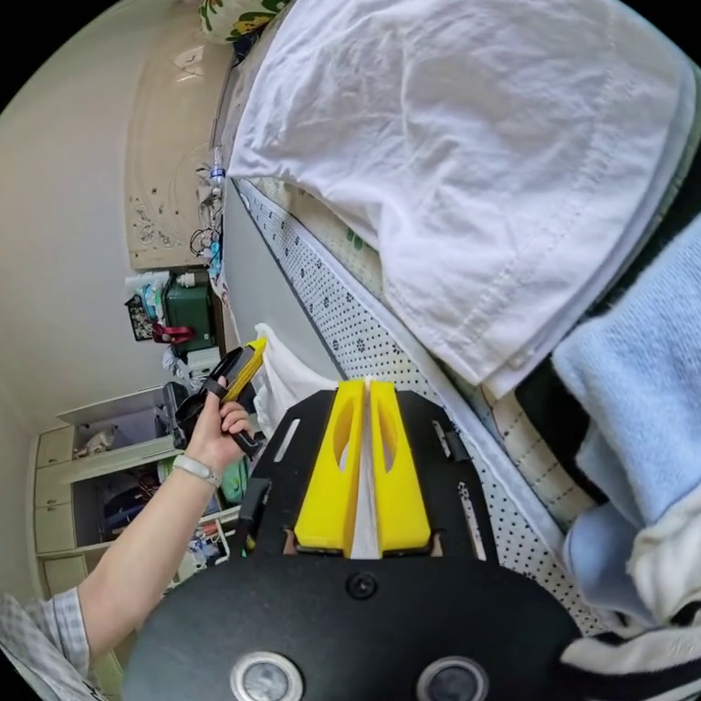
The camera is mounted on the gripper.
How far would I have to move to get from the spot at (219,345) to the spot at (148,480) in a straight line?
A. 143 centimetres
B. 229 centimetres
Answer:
A. 143 centimetres
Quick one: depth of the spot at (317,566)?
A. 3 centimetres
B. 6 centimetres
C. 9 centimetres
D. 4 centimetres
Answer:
D. 4 centimetres
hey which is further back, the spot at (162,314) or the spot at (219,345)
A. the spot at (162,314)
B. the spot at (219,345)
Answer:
B. the spot at (219,345)
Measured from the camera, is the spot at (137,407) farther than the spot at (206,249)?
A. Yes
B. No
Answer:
A. Yes
